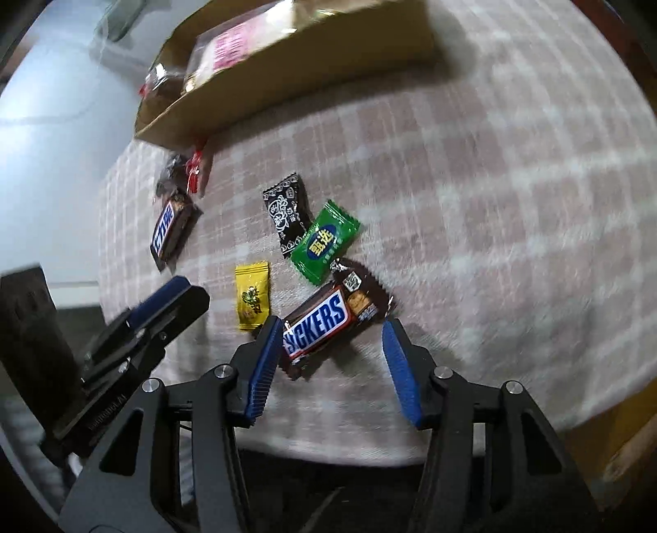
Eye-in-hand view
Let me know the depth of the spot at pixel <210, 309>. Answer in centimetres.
19.1 cm
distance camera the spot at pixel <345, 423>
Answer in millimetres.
145 mm
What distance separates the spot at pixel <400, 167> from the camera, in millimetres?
135 mm
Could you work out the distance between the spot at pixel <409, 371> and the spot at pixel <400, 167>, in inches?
4.3 in
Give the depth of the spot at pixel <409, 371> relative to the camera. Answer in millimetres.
74 mm
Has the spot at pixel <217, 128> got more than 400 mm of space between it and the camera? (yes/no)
No
